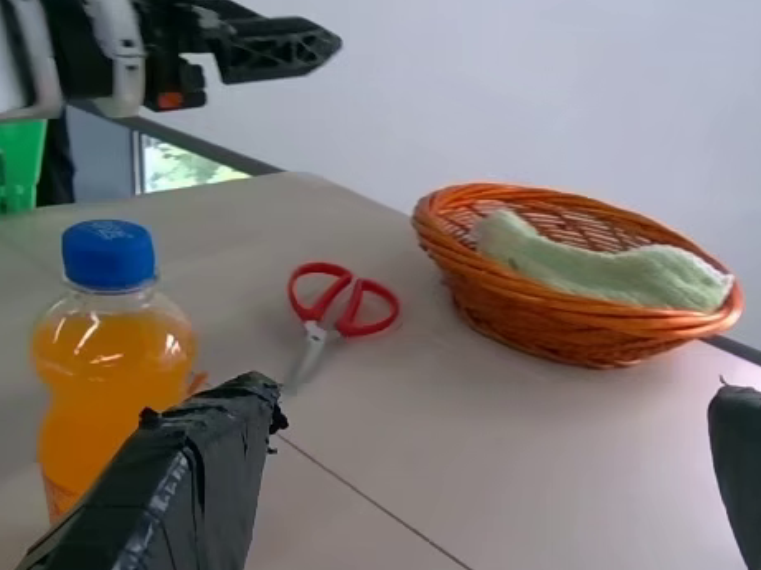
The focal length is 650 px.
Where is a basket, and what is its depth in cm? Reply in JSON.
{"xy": [555, 324], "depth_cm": 46.7}
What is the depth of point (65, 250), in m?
0.210
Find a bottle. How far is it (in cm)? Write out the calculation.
Position in the image: (111, 347)
Endpoints: (38, 374), (192, 364)
Size in the image = √((192 − 38)² + (374 − 364)²) = 154 px
True size ≈ 5.0 cm
Distance from the camera = focal length × true size / size in the image = 650 × 5.0 / 154 = 21.1 cm
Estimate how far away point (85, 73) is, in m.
0.291
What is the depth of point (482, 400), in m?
0.434
